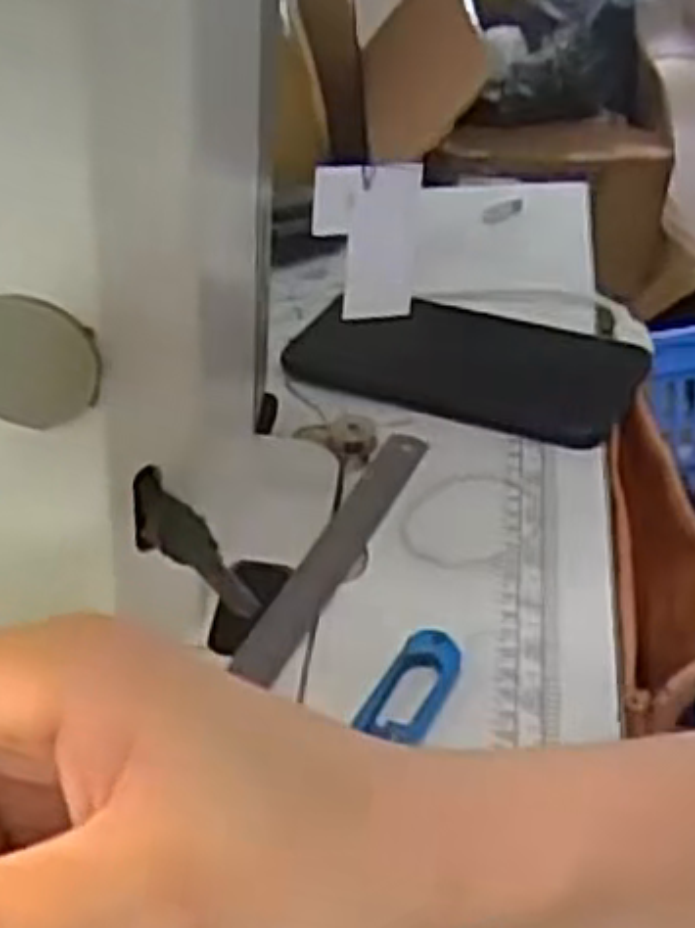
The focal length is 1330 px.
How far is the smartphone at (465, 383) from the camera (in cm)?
63.6
